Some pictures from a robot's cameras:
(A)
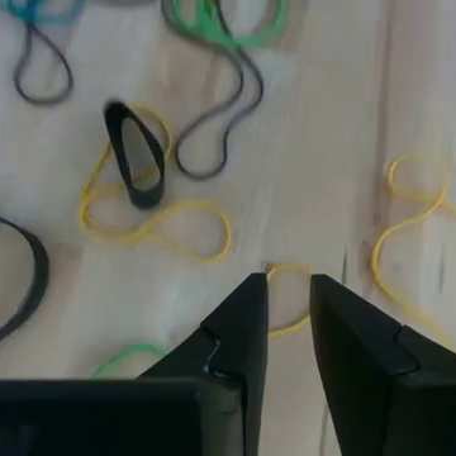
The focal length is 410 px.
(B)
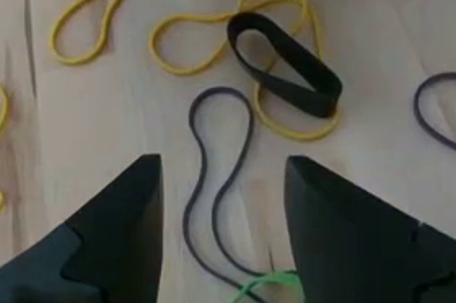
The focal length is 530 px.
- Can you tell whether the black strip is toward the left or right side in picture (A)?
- left
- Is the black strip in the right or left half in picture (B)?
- right
